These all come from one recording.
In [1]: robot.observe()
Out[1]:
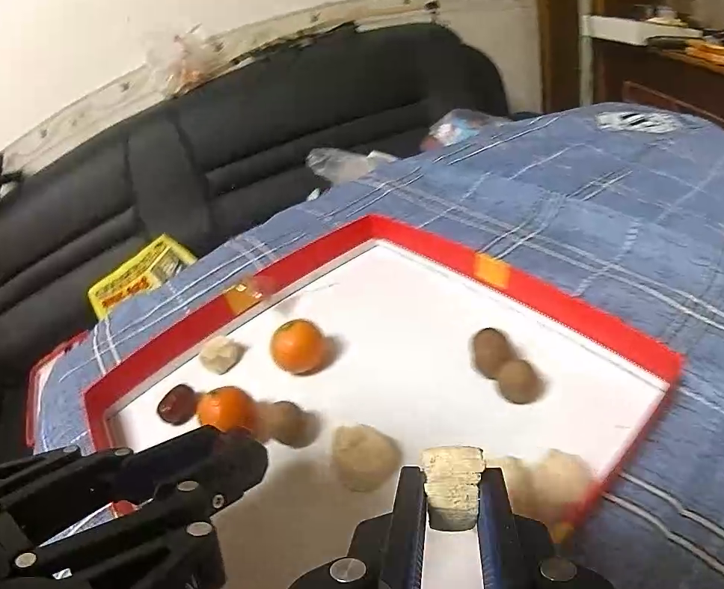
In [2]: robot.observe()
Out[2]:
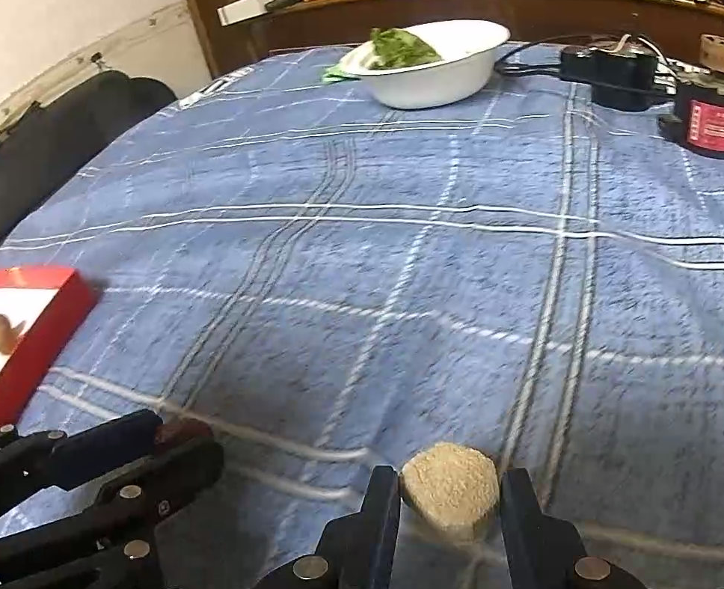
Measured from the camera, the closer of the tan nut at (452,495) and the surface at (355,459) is the tan nut at (452,495).
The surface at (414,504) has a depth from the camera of 104 millimetres.
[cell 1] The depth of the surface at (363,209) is 426 millimetres.
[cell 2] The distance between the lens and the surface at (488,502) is 99 millimetres.
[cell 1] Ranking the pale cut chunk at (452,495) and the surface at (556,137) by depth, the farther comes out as the surface at (556,137).
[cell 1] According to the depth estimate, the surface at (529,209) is 370 millimetres from the camera.
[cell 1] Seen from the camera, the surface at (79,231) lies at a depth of 1021 millimetres.
